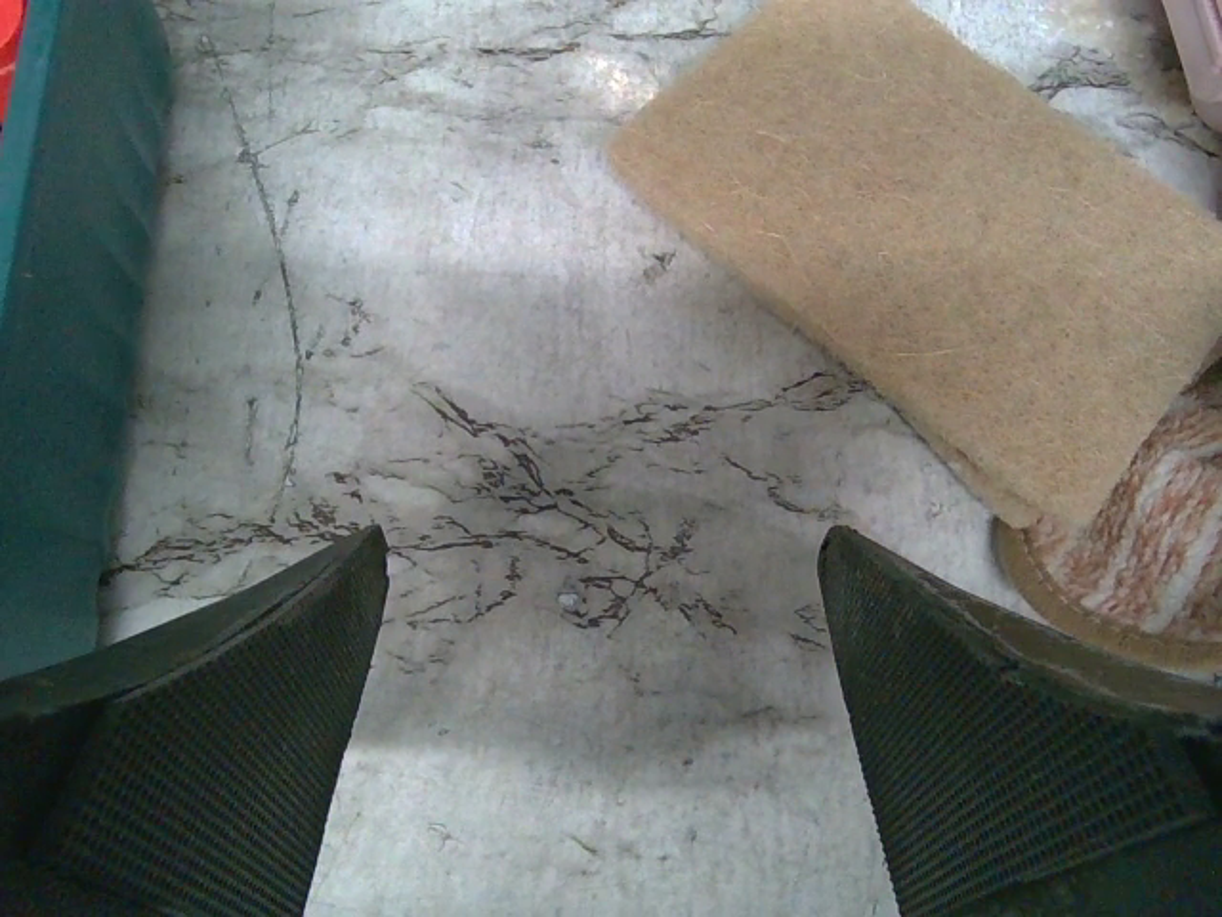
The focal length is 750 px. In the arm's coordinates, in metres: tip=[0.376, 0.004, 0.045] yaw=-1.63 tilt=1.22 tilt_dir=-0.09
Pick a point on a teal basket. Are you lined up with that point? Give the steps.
Teal basket: pixel (83, 138)
Where the gripper would land, going straight down: (580, 584)
Gap right in the image ≈ -0.103 m
Gap up in the image ≈ 0.077 m
Image right, in the arm's axes = (cos(yaw), sin(yaw)) = (cos(-1.63), sin(-1.63)) = (-0.059, -0.998)
Image up, in the arm's axes = (-sin(yaw), cos(yaw)) = (0.998, -0.059)
Move = gap right × image right + gap up × image up = -0.103 × (-0.059, -0.998) + 0.077 × (0.998, -0.059) = (0.083, 0.098) m
New position = tip + move = (0.376, 0.004) + (0.083, 0.098) = (0.459, 0.102) m
Length of the move = √(0.083² + 0.098²) = 0.128 m
Lined up (within 0.02 m)? 0.128 ≥ 0.02, so no
